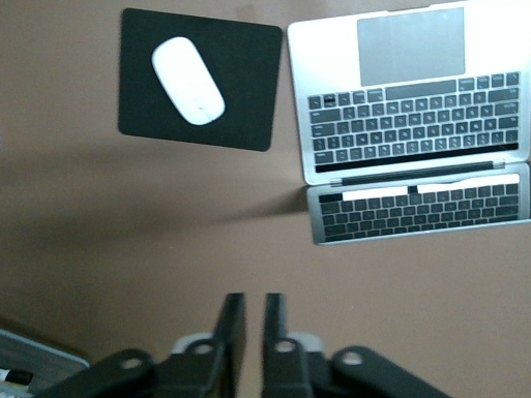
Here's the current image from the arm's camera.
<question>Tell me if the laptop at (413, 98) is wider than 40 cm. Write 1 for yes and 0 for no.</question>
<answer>0</answer>
